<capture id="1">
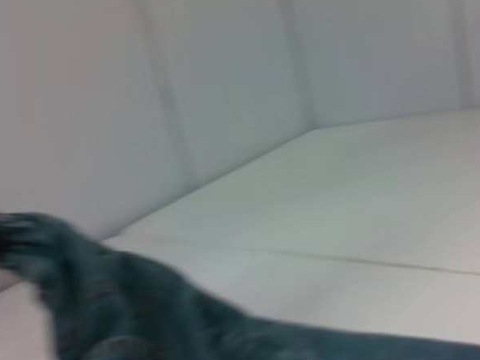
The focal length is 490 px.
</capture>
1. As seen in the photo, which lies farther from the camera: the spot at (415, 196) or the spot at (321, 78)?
the spot at (321, 78)
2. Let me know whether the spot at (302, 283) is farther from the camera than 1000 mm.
nope
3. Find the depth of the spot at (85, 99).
797 mm
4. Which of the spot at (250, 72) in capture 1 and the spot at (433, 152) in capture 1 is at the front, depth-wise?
the spot at (433, 152) in capture 1
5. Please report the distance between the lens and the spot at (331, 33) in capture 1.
1074 mm
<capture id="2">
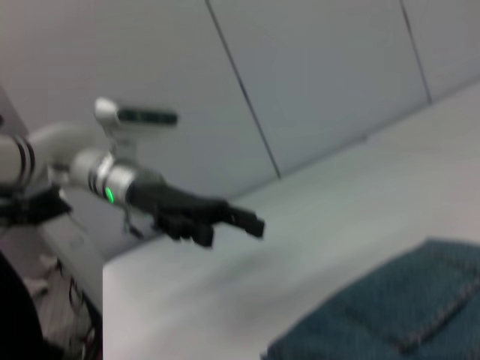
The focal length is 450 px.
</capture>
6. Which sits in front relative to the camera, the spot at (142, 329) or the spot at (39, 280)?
the spot at (142, 329)
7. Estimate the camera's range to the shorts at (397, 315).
396 mm
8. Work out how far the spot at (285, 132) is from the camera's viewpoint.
906 mm
